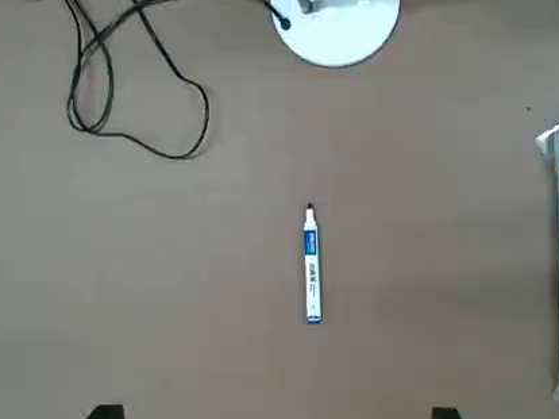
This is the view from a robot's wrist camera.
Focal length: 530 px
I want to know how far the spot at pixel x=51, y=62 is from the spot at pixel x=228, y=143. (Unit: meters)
Around 0.225 meters

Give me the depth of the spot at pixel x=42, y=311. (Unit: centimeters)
Around 63.5 centimeters

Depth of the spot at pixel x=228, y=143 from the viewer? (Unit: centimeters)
Around 60.4 centimeters

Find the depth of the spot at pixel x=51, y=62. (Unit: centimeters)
Around 62.5 centimeters

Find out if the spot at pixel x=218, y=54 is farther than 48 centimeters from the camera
Yes

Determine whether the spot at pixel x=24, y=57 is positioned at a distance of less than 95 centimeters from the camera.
Yes

